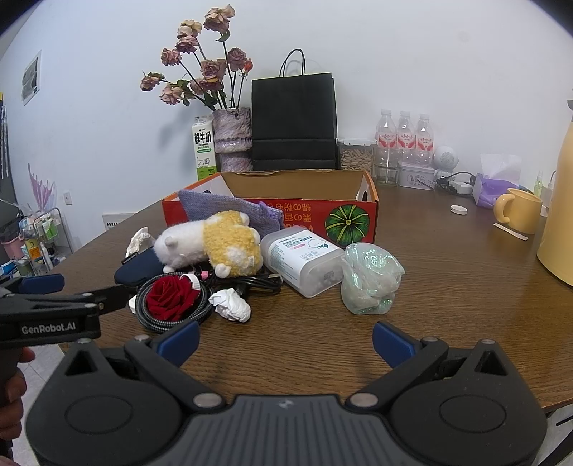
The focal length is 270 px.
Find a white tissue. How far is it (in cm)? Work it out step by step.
Location: (229, 304)
Edge pixels: (217, 291), (245, 321)
Size in the image = sqrt((245 - 217)^2 + (321 - 291)^2) = 41 px
True size: about 3.9 cm
Distance from the camera = focal length * true size / size in the image = 270 * 3.9 / 41 = 25.7 cm
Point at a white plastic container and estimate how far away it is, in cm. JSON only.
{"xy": [309, 262], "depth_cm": 26.1}
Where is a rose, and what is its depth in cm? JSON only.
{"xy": [235, 57], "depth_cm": 58.0}
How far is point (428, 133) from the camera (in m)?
0.68
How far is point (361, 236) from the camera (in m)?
0.35
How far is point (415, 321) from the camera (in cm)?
23.4
